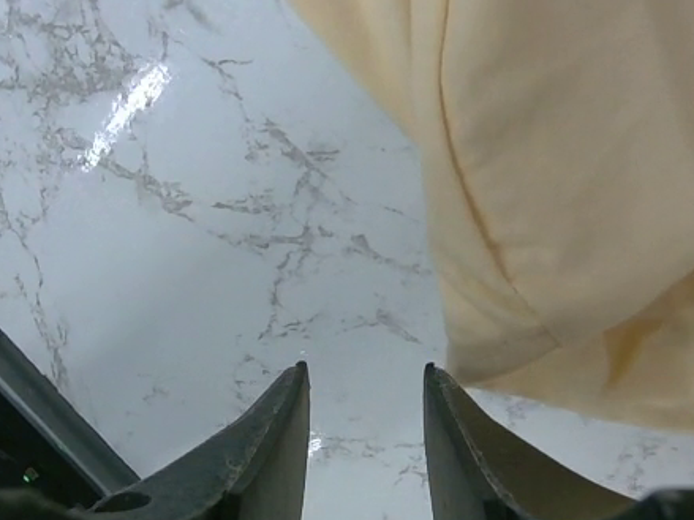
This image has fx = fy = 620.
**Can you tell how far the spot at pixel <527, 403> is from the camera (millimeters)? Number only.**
191

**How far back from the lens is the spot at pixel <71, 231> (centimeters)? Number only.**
25.4

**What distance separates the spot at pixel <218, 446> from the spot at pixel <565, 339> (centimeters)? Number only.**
8.8

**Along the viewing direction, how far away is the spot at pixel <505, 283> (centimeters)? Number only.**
14.1

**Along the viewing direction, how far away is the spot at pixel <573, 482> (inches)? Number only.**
3.1

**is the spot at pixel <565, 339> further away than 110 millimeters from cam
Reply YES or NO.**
YES

